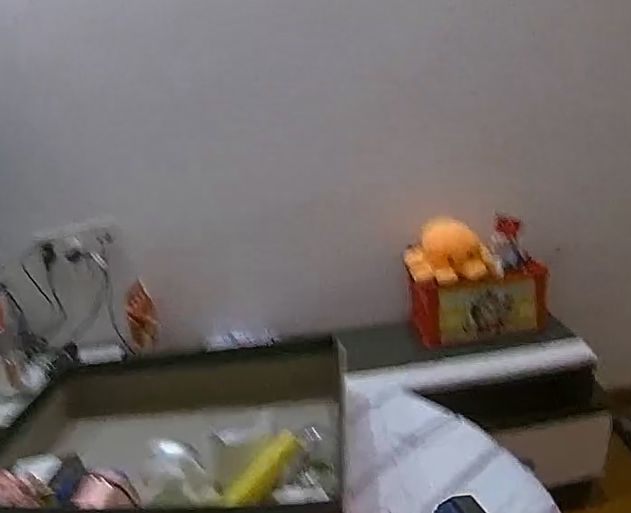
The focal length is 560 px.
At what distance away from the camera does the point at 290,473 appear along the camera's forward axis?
1.119 ft

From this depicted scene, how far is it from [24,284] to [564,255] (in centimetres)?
153.2

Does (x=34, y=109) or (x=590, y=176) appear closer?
(x=34, y=109)

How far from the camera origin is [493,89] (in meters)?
1.39

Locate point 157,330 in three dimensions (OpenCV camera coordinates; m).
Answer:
(-0.410, 0.190, 1.411)

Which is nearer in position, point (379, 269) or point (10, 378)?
point (10, 378)

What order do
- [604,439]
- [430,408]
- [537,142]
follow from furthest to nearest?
[537,142]
[604,439]
[430,408]

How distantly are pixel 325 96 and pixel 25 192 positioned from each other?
834mm

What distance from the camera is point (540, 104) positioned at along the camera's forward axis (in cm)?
140.5

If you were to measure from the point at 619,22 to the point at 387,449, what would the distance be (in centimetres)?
153.1

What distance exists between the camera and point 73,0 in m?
1.27

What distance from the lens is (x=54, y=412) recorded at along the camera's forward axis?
47.5cm

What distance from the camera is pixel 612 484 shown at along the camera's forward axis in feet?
4.12

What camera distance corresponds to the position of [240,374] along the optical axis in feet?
1.65

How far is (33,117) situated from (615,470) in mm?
1837

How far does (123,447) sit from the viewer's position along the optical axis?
447 mm

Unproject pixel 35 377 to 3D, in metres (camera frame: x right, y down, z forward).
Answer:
(-0.717, 0.303, 1.293)

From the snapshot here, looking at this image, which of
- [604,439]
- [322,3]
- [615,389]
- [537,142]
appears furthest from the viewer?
[615,389]

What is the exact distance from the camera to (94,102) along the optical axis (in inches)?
52.61

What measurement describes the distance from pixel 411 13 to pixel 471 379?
0.90 m

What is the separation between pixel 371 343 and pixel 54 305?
0.87 meters

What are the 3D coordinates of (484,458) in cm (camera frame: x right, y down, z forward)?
(12.9, 14.0, 37.9)

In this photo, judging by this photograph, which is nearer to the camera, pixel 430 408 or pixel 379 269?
pixel 430 408
